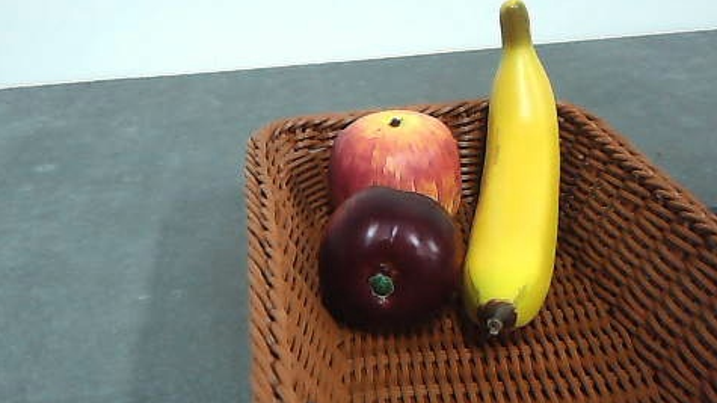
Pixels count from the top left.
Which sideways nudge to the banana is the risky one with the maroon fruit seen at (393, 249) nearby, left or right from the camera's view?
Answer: Left.
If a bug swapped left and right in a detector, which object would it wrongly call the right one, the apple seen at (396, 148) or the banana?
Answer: The apple.
